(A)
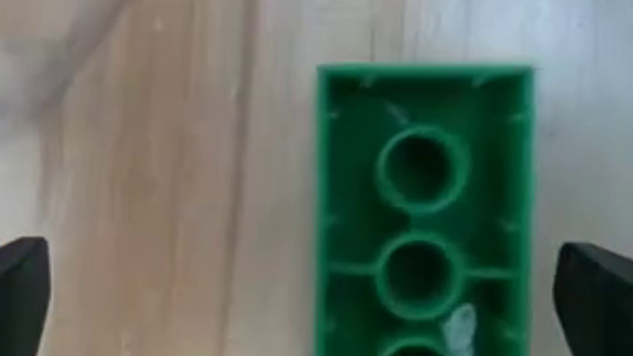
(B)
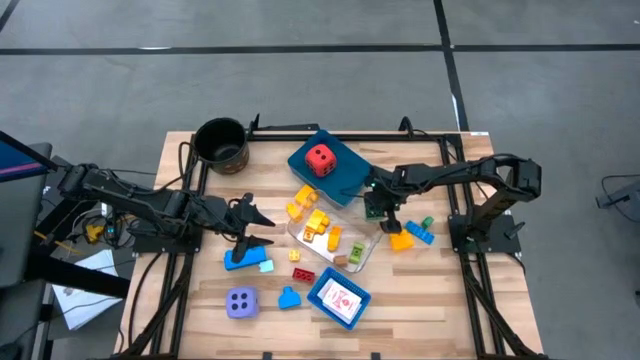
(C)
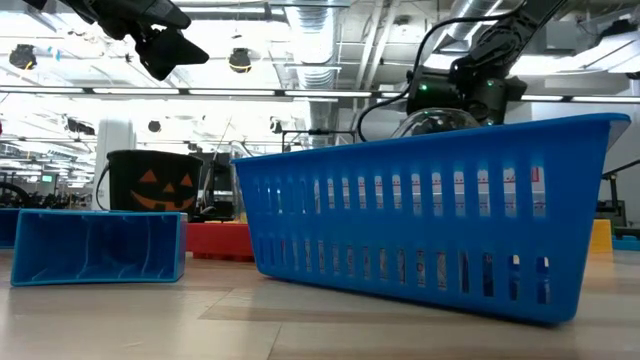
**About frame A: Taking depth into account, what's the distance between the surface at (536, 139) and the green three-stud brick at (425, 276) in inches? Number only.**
1.4

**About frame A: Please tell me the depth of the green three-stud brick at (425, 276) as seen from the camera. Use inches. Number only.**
4.5

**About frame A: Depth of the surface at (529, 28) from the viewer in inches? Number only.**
5.0

